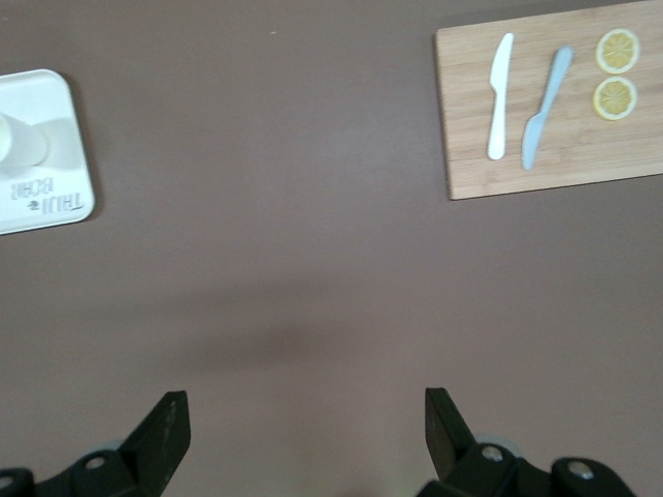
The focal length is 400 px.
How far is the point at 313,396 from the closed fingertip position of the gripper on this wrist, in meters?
0.494

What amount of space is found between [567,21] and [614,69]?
96 mm

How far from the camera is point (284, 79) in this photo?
1.894 ft

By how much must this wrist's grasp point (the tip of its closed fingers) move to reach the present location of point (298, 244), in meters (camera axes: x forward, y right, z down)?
(0.439, -0.042, -0.068)

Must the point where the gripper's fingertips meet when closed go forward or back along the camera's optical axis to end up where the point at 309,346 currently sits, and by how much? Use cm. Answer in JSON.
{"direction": "forward", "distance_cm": 45.5}

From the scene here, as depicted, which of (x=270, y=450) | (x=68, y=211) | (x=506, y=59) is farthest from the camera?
(x=270, y=450)

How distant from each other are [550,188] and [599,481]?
579mm

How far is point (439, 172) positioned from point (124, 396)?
1.965 feet

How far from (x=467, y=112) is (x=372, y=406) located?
464 millimetres

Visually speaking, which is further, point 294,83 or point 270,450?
point 270,450

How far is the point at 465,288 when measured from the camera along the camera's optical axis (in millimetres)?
606

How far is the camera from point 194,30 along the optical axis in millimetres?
571

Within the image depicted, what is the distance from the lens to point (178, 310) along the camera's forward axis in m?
0.615

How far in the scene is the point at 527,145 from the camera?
568mm

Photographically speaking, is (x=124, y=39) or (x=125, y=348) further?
(x=125, y=348)

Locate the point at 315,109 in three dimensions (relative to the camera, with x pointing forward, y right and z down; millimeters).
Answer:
(581, -27, -205)

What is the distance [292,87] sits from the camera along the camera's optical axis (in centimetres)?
57.8

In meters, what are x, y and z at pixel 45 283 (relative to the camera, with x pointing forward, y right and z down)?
(0.613, -0.446, 0.051)

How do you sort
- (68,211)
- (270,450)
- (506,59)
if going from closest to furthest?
(506,59) → (68,211) → (270,450)

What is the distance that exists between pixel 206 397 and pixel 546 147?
2.080 feet

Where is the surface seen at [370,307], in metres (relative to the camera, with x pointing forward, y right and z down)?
(0.611, 0.055, 0.087)

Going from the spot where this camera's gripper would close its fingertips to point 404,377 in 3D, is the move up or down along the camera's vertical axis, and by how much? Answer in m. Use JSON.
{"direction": "down", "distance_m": 0.138}

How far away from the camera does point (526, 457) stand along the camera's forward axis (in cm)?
63.4

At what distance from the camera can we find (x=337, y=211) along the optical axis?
1.957ft

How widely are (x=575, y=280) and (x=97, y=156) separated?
74.1cm

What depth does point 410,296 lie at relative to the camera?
0.609 m

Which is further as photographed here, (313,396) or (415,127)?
(313,396)
